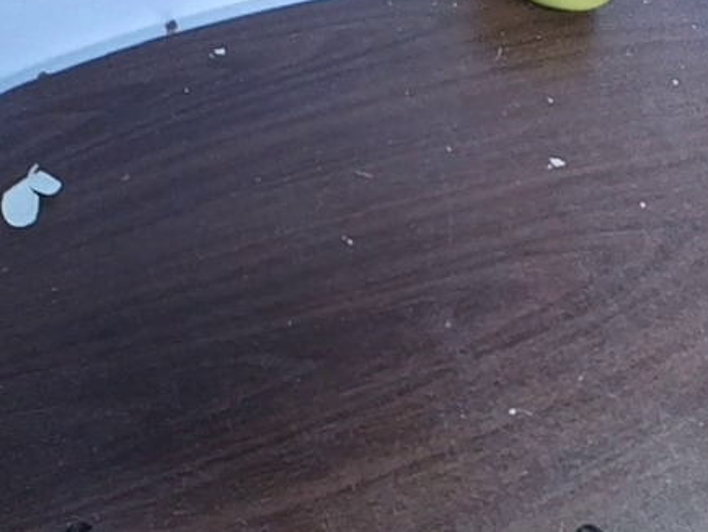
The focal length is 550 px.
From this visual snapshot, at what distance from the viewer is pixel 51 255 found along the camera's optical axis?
0.258m

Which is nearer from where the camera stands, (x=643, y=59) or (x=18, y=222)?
(x=18, y=222)

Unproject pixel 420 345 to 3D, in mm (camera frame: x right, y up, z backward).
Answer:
(30, -35, -243)

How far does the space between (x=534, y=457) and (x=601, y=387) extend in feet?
0.156

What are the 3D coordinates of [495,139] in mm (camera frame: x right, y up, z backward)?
(79, 71, -295)

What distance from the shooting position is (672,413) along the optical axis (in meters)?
0.229

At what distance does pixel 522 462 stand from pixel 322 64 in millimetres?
247

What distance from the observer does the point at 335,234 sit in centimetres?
26.6

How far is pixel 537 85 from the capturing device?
12.46 inches

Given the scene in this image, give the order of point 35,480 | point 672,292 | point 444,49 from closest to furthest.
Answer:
point 35,480, point 672,292, point 444,49

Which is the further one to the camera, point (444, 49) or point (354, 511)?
point (444, 49)

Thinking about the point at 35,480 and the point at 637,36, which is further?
the point at 637,36

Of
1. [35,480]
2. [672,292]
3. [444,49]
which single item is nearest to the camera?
[35,480]

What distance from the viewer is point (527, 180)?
0.284 metres

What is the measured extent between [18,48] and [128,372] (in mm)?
259

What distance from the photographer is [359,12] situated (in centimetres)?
34.3

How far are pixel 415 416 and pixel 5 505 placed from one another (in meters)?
0.194

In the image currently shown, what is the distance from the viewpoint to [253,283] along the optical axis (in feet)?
0.833

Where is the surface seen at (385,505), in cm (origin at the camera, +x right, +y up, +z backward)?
(1.4, -9.8, -21.2)

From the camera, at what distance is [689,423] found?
227 millimetres

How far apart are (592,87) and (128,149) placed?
287 mm

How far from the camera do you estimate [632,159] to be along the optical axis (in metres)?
0.295

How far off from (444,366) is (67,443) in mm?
175
